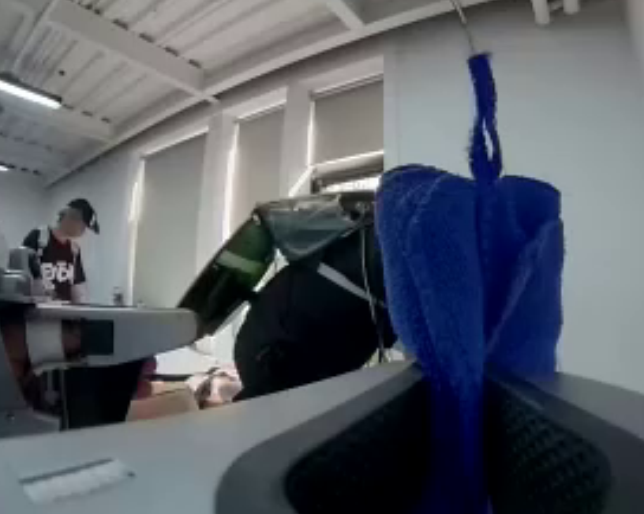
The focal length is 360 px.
Looking through the camera, the spot at 254,133 is about 3.12 m away.
From the lens, the spot at 574,91 is about 1.40 m away.
Looking through the camera, the spot at 166,34 is about 2.57 m away.
